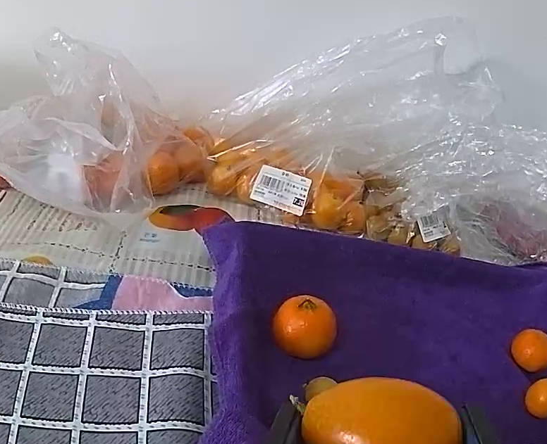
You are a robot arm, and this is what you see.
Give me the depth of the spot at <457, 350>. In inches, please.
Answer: 12.5 inches
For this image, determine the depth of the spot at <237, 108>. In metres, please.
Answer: 0.432 metres
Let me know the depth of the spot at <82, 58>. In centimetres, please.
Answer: 26.8 centimetres
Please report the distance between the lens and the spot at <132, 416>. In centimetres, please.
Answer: 22.8 centimetres
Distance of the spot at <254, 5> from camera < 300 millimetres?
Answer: No
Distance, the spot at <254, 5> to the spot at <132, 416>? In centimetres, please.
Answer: 38.7 centimetres
